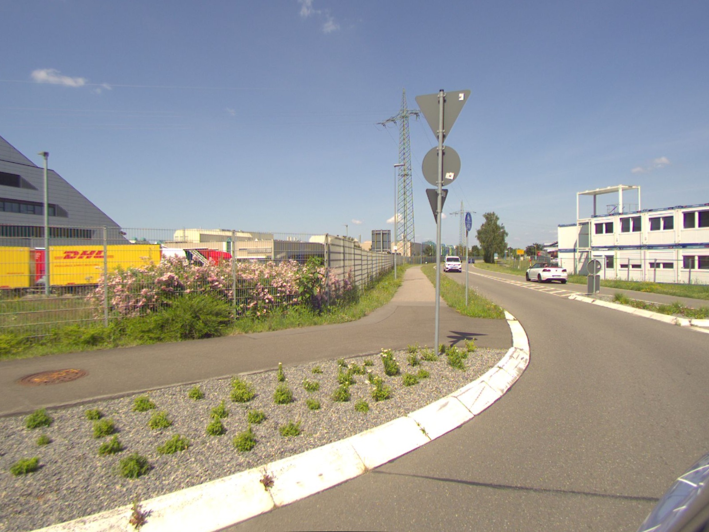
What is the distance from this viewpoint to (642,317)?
12.1 meters

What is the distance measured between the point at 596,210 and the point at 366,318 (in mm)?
43646

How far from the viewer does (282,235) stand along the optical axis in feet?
33.5

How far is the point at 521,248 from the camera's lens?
58826 millimetres

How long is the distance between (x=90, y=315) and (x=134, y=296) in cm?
83

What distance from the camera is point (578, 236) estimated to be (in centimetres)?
4874

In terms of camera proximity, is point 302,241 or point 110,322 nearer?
point 110,322

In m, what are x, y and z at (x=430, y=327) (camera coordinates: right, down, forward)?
(1.63, 1.27, 9.51)

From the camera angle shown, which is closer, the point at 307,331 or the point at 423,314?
the point at 307,331

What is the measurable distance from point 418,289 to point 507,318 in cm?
1158

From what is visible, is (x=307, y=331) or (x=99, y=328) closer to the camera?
(x=99, y=328)

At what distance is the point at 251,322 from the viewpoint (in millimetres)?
9181

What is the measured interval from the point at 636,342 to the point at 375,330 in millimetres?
4809

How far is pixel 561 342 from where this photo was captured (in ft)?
27.2

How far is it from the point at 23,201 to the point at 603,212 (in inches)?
3321

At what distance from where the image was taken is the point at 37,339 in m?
7.16

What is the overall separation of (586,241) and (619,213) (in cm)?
1085

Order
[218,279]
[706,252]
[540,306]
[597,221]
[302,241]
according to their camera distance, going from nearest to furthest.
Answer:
1. [218,279]
2. [302,241]
3. [540,306]
4. [706,252]
5. [597,221]

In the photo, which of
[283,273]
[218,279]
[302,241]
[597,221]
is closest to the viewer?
[218,279]

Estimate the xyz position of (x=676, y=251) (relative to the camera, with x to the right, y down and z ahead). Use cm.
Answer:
(2368, -106, 3331)

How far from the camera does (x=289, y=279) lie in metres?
10.6

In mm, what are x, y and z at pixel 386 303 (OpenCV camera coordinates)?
(1086, 1261, 15461)

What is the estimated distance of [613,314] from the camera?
1248cm
